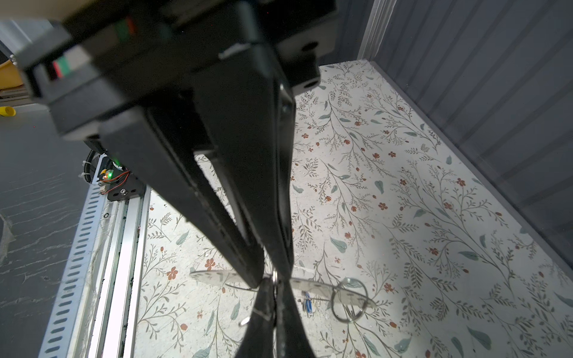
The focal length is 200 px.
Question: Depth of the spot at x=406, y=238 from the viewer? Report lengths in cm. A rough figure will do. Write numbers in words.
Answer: thirty-seven centimetres

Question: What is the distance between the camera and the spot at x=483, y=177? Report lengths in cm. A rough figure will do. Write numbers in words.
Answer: forty-five centimetres

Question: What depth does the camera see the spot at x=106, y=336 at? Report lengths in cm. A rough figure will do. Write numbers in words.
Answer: thirty centimetres

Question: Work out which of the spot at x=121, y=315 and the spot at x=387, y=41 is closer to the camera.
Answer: the spot at x=121, y=315

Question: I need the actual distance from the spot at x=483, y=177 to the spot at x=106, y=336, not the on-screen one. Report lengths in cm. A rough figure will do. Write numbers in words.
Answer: seventy-seven centimetres

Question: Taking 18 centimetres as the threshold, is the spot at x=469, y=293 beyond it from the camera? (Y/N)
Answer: Y

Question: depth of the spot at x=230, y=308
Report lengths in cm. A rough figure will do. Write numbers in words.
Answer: thirty-two centimetres

